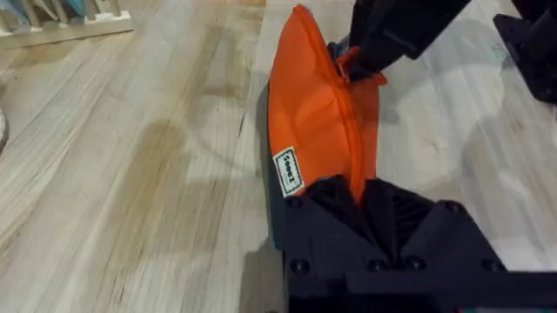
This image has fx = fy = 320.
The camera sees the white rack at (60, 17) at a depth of 0.319 m.
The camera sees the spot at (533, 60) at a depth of 0.464 m.
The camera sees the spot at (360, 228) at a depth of 0.123 m.
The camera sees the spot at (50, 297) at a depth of 0.204 m.
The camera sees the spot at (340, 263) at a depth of 0.106 m.
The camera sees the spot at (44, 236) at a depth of 0.224 m.
